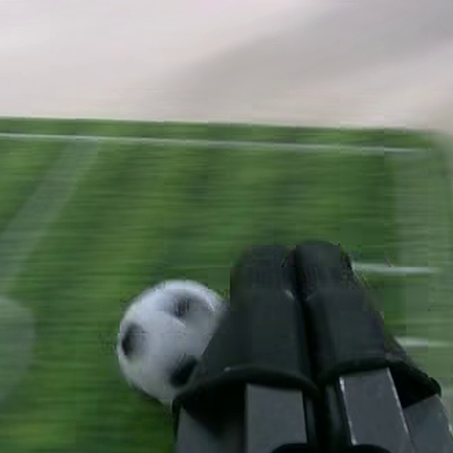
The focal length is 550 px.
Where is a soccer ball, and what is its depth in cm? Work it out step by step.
Position in the image: (167, 327)
Edges: (136, 388), (189, 282)
Apparent size = √((189 − 136)² + (388 − 282)²) = 119 px
Real size ≈ 2.2 cm
Distance = focal length × real size ÷ apparent size = 550 × 2.2 ÷ 119 = 10.2 cm
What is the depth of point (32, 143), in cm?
18.7
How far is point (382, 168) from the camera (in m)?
0.16
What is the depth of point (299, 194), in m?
0.16
